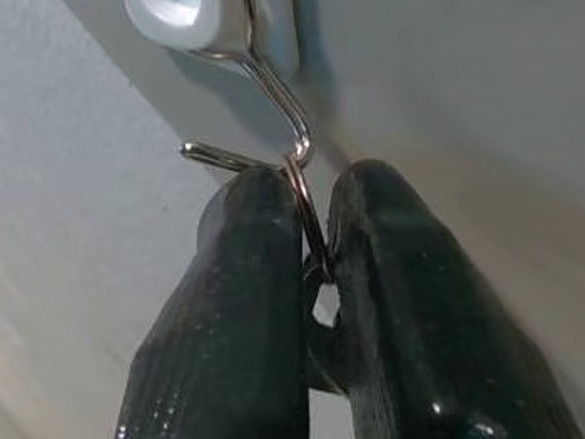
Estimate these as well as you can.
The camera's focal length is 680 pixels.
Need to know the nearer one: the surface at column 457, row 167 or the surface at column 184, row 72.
the surface at column 457, row 167
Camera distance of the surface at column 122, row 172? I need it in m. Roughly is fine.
roughly 0.21 m
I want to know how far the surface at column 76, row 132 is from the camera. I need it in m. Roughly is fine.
roughly 0.22 m
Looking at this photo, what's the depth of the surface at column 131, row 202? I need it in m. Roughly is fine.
roughly 0.22 m
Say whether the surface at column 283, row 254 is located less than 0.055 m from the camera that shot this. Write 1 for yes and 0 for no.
0
